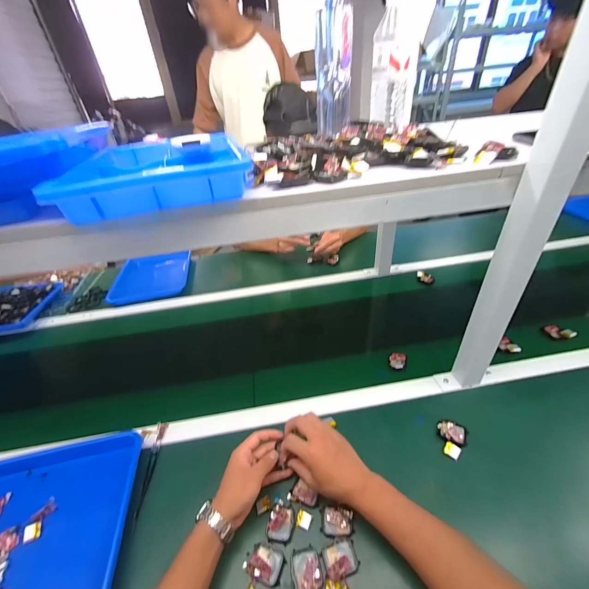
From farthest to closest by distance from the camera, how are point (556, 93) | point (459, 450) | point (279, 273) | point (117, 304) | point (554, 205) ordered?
point (279, 273), point (117, 304), point (459, 450), point (554, 205), point (556, 93)

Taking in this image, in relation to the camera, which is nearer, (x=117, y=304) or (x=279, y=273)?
(x=117, y=304)

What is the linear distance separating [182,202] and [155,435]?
0.451 meters

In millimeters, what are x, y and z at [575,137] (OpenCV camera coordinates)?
(307, -171, 316)

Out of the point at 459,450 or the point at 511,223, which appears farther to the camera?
the point at 459,450

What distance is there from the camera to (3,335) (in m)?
0.818

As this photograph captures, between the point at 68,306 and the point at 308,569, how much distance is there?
96.6 centimetres

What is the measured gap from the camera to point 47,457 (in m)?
0.516

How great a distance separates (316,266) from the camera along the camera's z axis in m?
1.020

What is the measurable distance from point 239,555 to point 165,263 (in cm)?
96.5

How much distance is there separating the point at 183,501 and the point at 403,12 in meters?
1.017

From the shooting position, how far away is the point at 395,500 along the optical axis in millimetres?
382

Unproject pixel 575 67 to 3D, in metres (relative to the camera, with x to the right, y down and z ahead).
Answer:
(0.291, -0.235, 0.300)

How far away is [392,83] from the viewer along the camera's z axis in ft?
1.841

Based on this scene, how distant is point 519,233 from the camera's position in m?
0.401

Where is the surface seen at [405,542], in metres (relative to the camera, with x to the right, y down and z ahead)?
(0.133, 0.298, 0.349)

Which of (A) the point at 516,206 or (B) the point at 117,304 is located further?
(B) the point at 117,304

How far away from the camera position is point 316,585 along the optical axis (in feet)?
1.191

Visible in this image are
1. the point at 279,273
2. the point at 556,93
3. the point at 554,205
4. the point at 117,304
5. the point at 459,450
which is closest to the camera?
the point at 556,93

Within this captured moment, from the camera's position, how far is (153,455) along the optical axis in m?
0.517

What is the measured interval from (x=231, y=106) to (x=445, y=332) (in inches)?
49.55

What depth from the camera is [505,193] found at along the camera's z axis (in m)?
0.399

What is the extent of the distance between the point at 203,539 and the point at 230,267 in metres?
0.850
